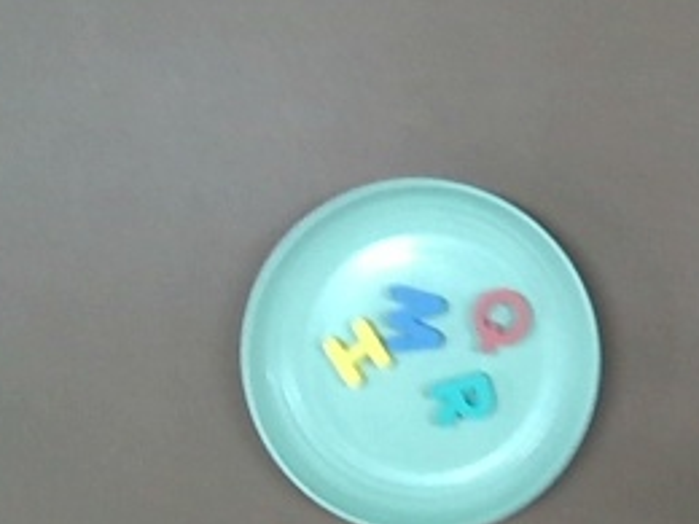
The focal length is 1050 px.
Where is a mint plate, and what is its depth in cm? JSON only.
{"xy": [305, 431], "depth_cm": 59.9}
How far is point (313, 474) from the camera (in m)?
0.594
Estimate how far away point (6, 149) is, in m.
0.614
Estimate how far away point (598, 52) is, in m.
0.599
